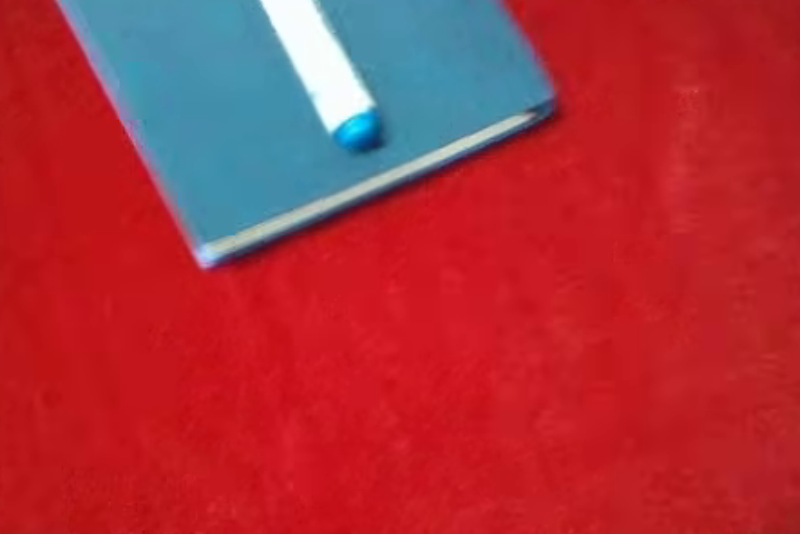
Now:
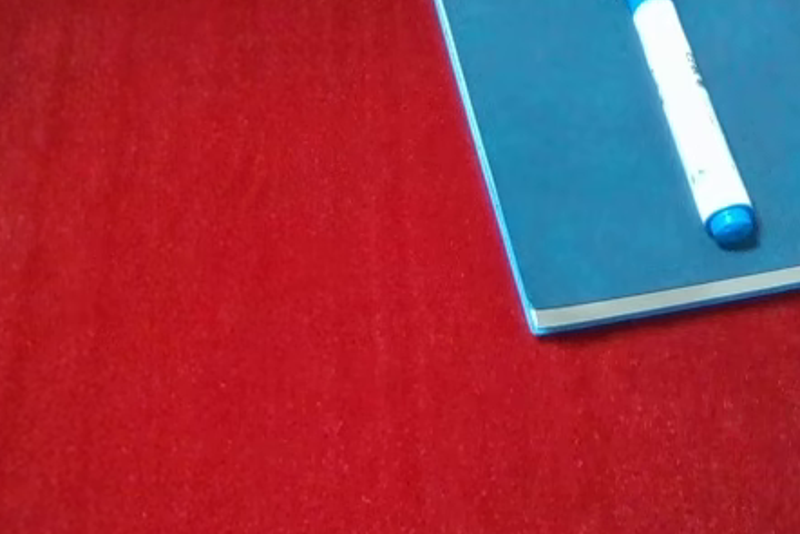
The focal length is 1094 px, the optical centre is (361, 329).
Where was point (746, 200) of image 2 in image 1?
[368, 103]
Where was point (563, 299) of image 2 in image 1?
[226, 228]
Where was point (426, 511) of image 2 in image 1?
[142, 455]
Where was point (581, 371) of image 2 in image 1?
[256, 288]
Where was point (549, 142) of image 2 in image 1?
[178, 68]
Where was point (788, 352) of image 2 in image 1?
[428, 230]
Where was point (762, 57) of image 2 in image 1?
out of view
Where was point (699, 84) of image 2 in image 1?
out of view
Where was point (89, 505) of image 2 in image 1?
out of view
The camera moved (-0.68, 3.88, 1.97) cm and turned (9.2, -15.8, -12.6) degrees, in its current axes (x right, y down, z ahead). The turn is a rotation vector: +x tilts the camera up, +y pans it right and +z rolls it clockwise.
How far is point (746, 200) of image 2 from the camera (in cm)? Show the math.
In image 1: (368, 103)
Lens distortion: small
Corrected for the turn = (368, 103) rotated by (-9.2, 15.8, 12.6) degrees = (705, 316)
Parallax in y = 316 - 200 = 116 px
Pixels from centre = 316 - 329 = -13 px
Depth = (focal length * move down - pixels from centre * move ahead) / parallax = (1094 * 3.88 - (-13) * 1.97) / 116 = (4244.72 - (-25.61)) / 116 = 4270.33 / 116 = 36.8 cm
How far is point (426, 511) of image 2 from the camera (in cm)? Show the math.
In image 1: (142, 455)
Lens distortion: small
Corrected for the turn = (142, 455) rotated by (-9.2, 15.8, 12.6) degrees = (401, 614)
Parallax in y = 614 - 511 = 103 px
Pixels from centre = 614 - 329 = 285 px
Depth = (focal length * move down - pixels from centre * move ahead) / parallax = (1094 * 3.88 - 285 * 1.97) / 103 = (4244.72 - 561.45) / 103 = 3683.27 / 103 = 35.8 cm
